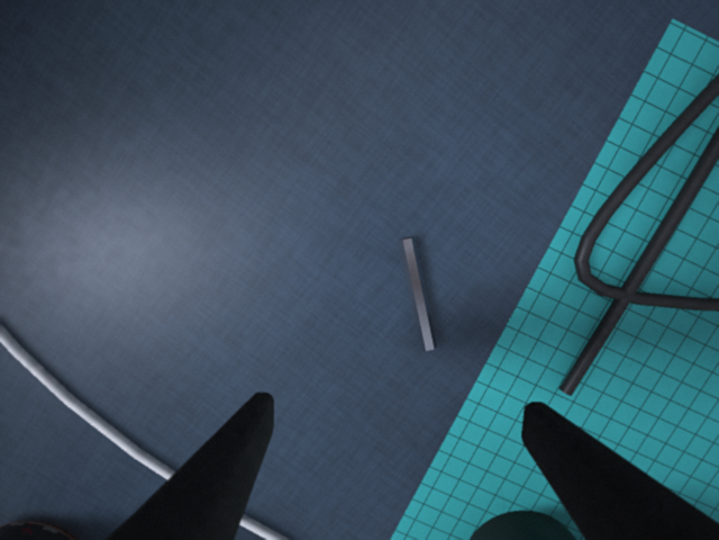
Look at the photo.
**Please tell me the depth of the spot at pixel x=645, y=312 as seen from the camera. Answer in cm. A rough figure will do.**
17 centimetres

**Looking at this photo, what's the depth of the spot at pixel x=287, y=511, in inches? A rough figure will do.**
7 inches

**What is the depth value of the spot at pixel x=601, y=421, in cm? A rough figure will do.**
18 centimetres

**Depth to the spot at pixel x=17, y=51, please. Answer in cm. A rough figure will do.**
16 centimetres

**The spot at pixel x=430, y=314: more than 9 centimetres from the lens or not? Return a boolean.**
True

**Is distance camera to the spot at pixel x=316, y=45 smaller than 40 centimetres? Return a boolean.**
True

